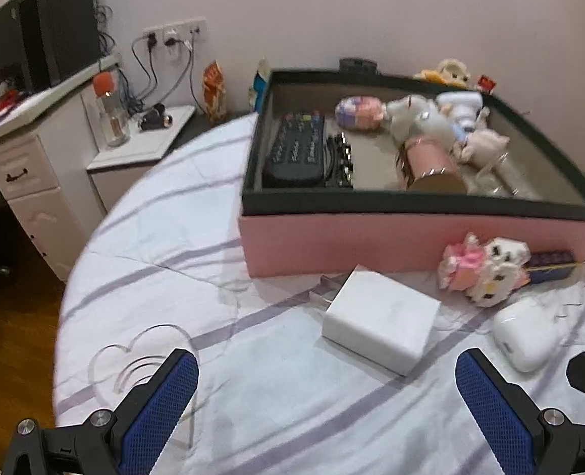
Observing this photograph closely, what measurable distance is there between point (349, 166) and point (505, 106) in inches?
9.33

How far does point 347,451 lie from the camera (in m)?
0.109

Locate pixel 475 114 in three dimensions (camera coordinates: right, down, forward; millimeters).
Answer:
(201, -145, 287)

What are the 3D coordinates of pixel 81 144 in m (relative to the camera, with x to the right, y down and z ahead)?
(-0.691, -0.311, 0.810)

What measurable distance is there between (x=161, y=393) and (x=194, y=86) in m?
1.206

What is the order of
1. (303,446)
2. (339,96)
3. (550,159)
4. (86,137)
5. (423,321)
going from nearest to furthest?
(303,446) < (423,321) < (550,159) < (339,96) < (86,137)

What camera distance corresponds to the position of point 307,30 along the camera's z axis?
2.993 ft

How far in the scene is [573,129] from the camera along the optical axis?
101.8cm

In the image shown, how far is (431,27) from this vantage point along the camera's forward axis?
85.4 centimetres

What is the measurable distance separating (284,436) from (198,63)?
1.196 meters

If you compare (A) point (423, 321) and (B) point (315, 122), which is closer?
(A) point (423, 321)

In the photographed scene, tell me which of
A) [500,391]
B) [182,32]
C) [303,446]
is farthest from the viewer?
[182,32]

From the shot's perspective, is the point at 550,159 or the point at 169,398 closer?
the point at 169,398

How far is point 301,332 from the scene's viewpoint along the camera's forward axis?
154 mm

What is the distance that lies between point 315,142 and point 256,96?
0.813 metres

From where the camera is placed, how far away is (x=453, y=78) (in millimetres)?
792

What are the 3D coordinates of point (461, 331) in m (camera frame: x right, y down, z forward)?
(0.094, 0.052, 0.151)

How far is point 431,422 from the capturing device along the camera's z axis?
0.378 ft

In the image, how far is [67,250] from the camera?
90.2 cm

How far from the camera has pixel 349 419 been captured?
0.120 metres

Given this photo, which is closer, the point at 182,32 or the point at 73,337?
the point at 73,337

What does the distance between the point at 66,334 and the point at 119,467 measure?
5.48 inches

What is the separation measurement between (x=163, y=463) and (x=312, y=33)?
3.800ft
